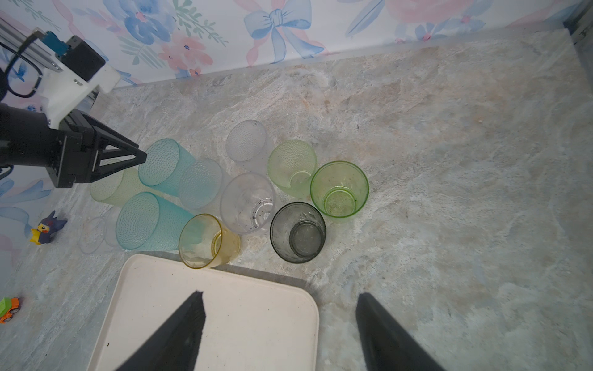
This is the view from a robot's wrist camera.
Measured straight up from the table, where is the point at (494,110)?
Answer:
~0 mm
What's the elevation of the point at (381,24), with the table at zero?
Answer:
~25 mm
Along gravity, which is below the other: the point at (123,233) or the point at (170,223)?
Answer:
the point at (170,223)
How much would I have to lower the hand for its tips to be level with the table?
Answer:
~241 mm
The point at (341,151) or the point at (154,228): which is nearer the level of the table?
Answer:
the point at (341,151)
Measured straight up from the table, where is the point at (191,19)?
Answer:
~109 mm
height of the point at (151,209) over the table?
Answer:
~112 mm
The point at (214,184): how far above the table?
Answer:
~96 mm
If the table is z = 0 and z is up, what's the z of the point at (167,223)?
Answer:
~94 mm
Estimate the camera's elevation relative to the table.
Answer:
~343 mm
